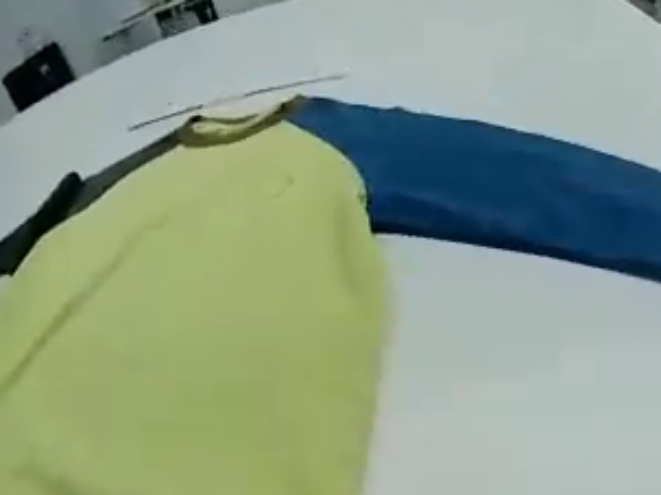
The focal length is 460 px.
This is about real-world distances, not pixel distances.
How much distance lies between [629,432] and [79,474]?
0.264 meters

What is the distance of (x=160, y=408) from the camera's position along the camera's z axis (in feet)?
0.698

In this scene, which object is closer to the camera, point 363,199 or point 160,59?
point 363,199

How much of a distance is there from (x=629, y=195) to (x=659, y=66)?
11.68 inches

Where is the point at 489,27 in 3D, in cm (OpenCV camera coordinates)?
(19.8, -30.4, 54.0)

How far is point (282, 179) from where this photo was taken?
33.8 centimetres

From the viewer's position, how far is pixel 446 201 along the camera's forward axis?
27.0 cm

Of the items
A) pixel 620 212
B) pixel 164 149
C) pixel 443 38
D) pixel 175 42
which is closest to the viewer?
pixel 620 212

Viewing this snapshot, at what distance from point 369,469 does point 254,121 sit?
35.1 centimetres

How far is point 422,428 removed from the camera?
0.174 m

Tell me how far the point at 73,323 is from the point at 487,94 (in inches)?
14.95

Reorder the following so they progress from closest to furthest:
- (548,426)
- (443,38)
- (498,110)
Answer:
1. (548,426)
2. (498,110)
3. (443,38)

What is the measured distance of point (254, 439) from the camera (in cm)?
18.7

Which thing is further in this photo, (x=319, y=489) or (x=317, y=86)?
(x=317, y=86)

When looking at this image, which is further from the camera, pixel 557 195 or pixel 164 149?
pixel 164 149

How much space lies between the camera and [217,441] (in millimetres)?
191

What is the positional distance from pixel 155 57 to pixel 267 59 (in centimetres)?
44.3

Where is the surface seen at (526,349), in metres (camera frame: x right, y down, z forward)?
(0.087, 0.043, 0.188)

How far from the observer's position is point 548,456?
14.9cm

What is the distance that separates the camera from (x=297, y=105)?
426 mm

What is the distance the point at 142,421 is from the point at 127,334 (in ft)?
0.226

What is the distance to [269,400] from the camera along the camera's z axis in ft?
0.657

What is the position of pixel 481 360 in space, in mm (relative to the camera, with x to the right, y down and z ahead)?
(66, 49, 190)
